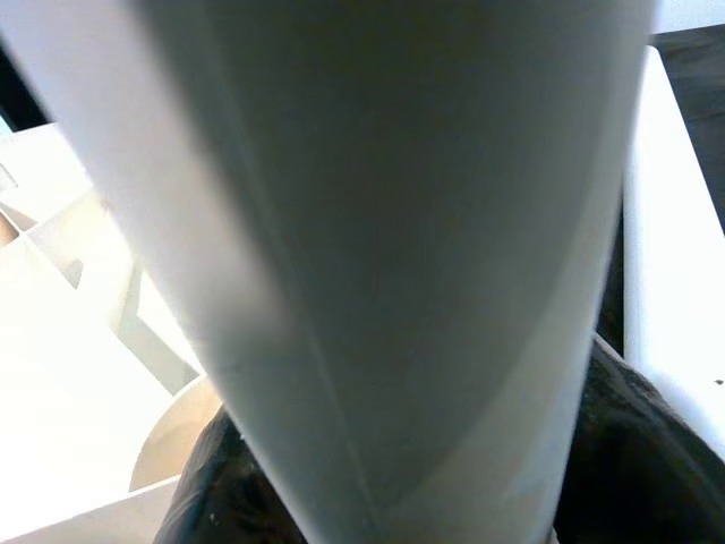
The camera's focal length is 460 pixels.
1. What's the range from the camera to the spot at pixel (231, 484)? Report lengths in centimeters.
6 cm
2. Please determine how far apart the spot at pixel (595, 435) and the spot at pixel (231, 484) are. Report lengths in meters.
0.05 m
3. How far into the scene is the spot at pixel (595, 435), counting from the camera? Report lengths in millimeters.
64 mm
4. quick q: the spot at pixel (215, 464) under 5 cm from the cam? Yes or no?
no
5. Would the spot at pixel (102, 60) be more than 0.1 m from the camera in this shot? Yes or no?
no
